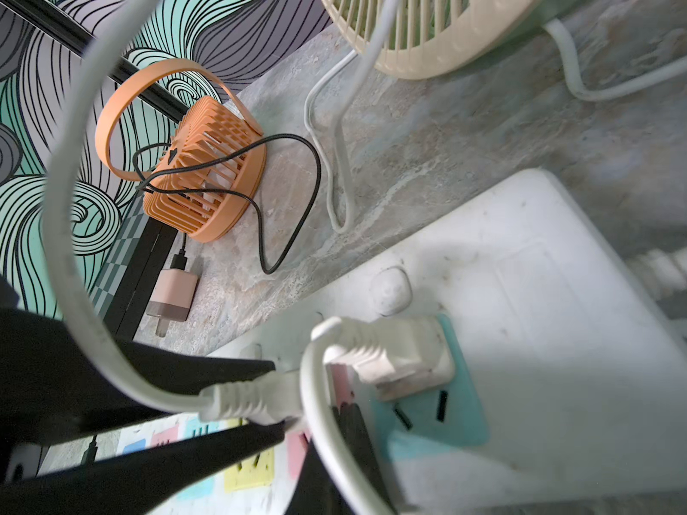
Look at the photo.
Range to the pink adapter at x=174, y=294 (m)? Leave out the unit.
0.287

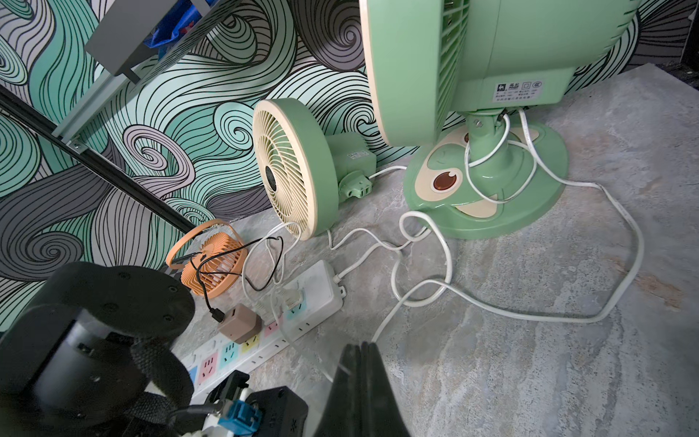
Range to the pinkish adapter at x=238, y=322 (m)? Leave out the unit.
0.347

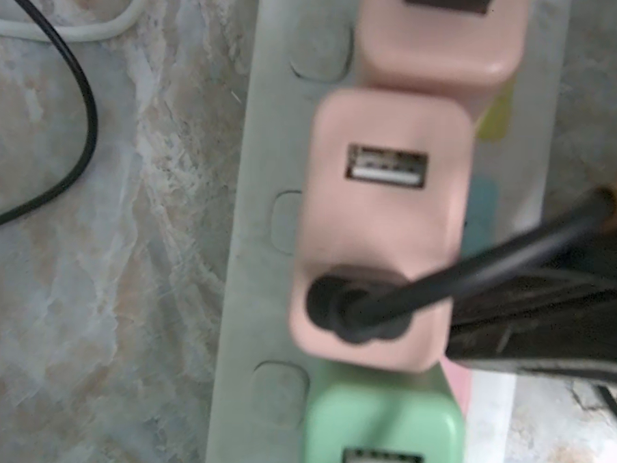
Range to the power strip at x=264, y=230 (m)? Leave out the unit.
0.120

